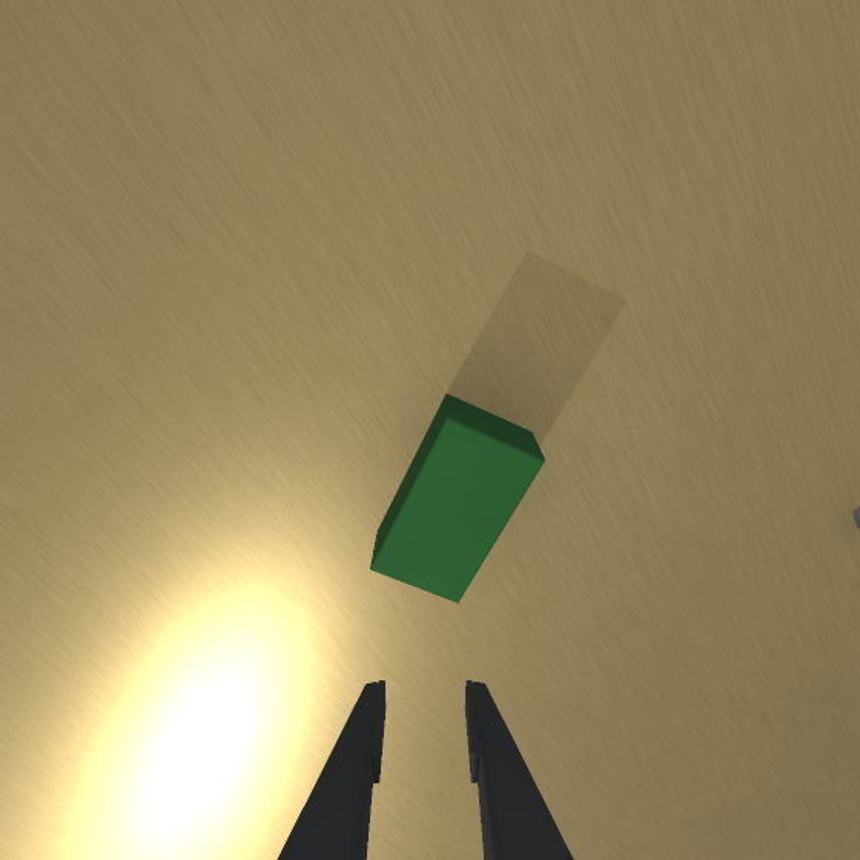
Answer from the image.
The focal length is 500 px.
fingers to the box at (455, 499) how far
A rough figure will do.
10 centimeters from the fingertips.
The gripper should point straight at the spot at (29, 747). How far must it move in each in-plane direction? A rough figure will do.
I'd say 24 centimeters to the left and 20 centimeters down.
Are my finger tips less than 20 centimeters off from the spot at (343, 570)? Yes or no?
yes
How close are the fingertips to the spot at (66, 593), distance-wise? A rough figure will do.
My estimate: 25 centimeters.
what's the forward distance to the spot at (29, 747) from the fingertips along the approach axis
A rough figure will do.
Approx. 14 centimeters.
